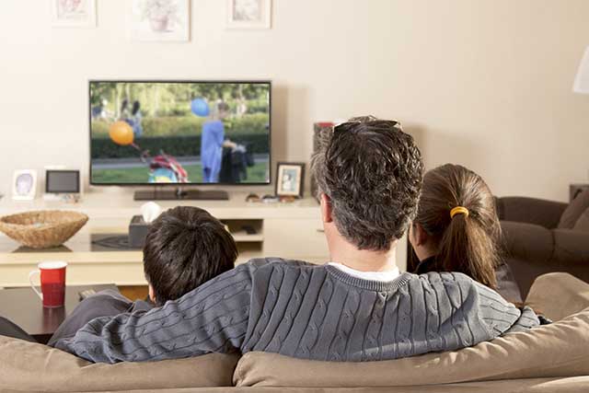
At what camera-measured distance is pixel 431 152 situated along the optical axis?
5.86 meters

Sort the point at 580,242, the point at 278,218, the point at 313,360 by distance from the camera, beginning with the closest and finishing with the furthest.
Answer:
the point at 313,360 < the point at 580,242 < the point at 278,218

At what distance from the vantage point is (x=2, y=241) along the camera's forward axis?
451 centimetres

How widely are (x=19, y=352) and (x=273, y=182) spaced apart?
13.2 ft

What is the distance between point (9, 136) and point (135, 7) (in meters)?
1.08

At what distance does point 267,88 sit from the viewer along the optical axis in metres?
5.52

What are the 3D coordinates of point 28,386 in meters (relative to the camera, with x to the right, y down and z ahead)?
(-0.50, 0.36, 1.77)

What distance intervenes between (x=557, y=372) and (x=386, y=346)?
35 cm

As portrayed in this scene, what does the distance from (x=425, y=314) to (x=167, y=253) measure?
75 cm

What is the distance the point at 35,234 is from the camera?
4.17 metres

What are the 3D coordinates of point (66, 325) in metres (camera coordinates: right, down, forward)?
(-0.61, 0.34, 2.49)

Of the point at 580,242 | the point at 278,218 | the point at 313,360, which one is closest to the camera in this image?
the point at 313,360

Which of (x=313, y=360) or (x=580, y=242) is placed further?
(x=580, y=242)

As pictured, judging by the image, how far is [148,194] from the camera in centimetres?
561

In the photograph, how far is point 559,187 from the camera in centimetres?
602

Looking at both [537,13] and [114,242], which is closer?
[114,242]

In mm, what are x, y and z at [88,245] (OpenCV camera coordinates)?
(-979, 232, 4445)

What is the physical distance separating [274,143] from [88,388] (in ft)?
13.4

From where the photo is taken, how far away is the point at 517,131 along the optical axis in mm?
5914

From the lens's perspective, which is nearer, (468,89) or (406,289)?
(406,289)

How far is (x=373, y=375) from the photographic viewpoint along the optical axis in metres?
1.77

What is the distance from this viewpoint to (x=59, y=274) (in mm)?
3145

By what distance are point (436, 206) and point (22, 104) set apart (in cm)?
372
